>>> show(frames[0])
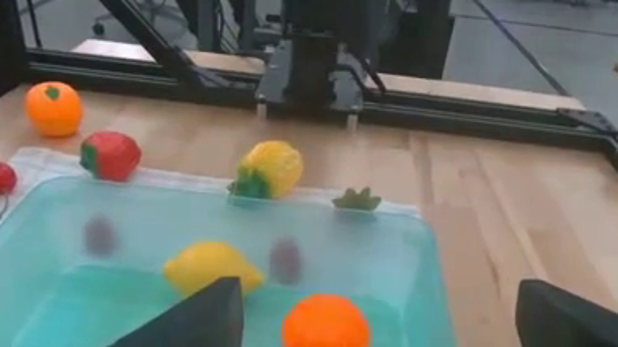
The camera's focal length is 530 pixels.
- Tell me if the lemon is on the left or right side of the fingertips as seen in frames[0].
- Left
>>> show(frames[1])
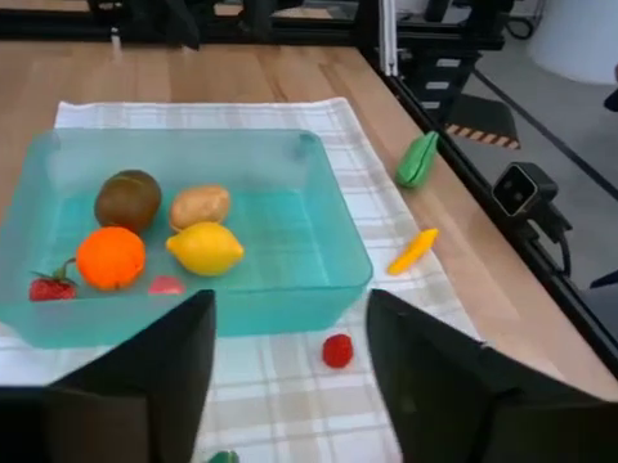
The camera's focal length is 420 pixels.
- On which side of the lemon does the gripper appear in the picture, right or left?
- Right
